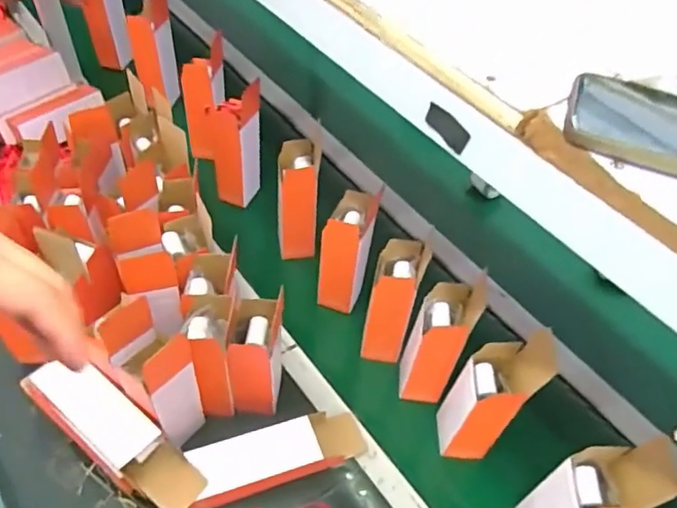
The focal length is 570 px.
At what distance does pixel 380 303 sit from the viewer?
0.76 m

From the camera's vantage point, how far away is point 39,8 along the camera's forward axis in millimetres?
1163

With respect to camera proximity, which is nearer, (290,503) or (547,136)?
(547,136)

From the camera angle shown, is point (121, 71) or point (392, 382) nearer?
point (392, 382)

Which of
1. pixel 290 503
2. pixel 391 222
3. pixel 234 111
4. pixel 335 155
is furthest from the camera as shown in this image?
pixel 335 155

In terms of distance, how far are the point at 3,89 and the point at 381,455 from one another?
946mm

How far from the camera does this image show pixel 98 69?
1.26 metres

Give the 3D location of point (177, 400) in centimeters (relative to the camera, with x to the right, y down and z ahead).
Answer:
(-21.3, 19.4, 72.6)

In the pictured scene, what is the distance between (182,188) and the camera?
2.566 feet

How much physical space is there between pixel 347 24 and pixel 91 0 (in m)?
0.92

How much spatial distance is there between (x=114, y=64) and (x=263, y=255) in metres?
0.62

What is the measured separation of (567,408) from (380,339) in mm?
282

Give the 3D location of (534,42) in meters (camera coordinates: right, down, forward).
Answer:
(0.178, -0.191, 0.549)

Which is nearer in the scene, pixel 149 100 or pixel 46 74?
pixel 149 100

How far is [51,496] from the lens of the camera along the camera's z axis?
683mm

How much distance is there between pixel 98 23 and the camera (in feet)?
3.92

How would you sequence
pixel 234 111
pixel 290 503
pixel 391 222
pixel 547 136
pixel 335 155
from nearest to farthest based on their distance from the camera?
pixel 547 136 → pixel 290 503 → pixel 234 111 → pixel 391 222 → pixel 335 155

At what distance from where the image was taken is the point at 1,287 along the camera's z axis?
278 millimetres

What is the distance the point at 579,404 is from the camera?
32.47 inches

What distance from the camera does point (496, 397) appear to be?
63.1 centimetres

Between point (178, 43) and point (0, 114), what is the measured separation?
0.52 meters

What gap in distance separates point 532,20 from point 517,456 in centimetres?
59.2

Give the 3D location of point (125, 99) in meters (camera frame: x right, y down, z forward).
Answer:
(-0.333, -0.238, 0.889)
